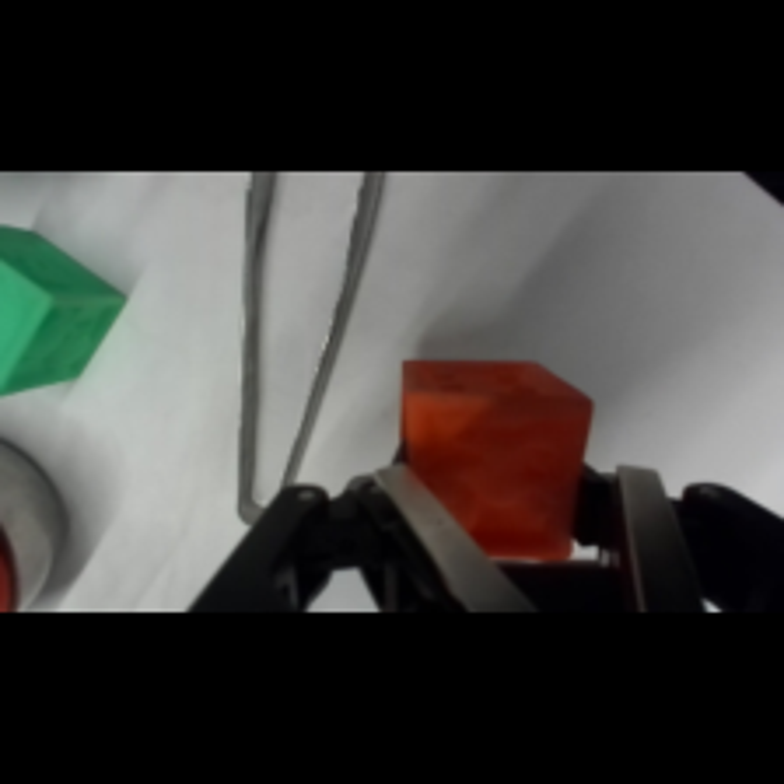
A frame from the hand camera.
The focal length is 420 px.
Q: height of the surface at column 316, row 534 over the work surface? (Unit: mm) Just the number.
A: 136
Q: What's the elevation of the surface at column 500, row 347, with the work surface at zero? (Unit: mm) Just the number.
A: 0
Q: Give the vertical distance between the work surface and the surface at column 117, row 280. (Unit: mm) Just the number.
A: 0
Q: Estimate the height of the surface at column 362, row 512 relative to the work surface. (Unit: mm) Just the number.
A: 132
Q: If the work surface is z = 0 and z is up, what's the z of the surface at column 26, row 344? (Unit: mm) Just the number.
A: 48
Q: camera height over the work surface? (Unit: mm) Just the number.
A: 232
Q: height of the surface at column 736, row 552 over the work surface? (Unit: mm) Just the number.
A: 145
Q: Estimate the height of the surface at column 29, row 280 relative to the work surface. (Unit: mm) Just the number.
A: 48
